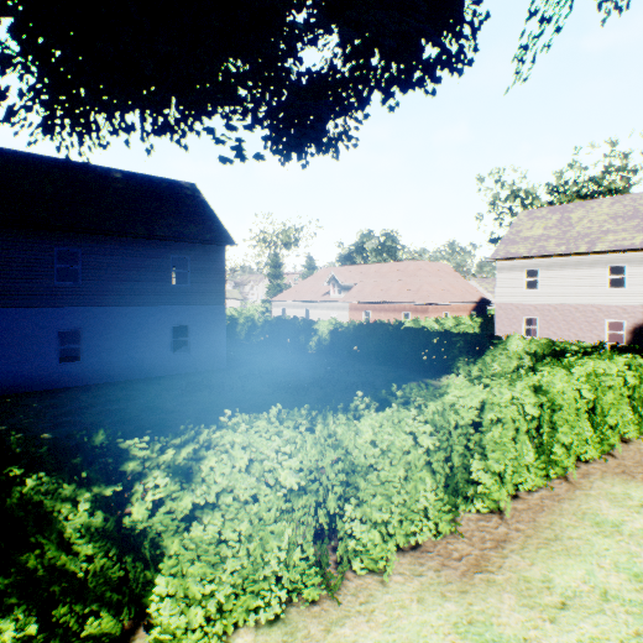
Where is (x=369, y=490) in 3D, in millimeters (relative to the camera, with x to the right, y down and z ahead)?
(649, 2357, 5651)

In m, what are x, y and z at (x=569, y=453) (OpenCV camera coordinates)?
(5.44, 2.89, 9.14)

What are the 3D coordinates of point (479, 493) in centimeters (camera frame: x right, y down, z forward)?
(286, 315, 751)

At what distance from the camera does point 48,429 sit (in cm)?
1149

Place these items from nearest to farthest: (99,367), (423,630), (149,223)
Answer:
(423,630) → (99,367) → (149,223)

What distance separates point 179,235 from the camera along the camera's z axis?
19598mm

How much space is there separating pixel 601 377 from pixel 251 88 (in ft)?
34.6

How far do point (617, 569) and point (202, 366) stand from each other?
18.3 m

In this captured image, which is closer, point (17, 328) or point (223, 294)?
point (17, 328)

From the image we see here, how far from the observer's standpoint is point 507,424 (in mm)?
7619

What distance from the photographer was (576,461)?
10.1 meters

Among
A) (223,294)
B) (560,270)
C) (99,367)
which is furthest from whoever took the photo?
(560,270)

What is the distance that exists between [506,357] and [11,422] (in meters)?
18.9

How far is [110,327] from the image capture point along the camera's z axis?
1784cm

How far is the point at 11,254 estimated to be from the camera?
15243 mm

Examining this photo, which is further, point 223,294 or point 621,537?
point 223,294

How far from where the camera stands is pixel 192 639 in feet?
13.4

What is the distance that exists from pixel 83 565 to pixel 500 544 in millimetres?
6055

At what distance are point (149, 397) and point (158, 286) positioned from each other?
20.5 ft

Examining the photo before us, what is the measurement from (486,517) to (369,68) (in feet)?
35.6

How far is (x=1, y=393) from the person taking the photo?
1531 centimetres

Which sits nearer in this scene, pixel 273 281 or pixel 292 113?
pixel 292 113

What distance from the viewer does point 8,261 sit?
49.8 feet
